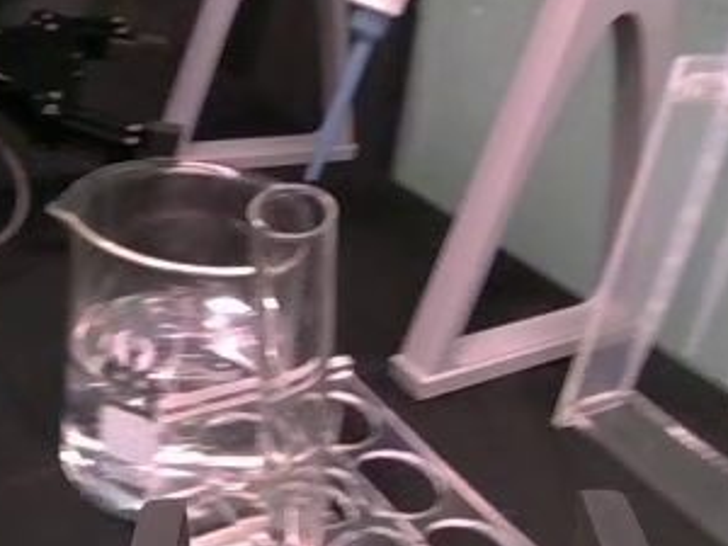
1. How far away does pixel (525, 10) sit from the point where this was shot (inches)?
About 38.3 in
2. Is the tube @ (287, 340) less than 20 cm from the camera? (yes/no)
No
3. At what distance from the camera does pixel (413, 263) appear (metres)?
About 0.626 m
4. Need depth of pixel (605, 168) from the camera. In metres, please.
About 0.945 m
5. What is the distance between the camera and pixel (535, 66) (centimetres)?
About 42.9 cm
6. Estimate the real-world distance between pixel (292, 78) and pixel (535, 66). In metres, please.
About 0.688 m
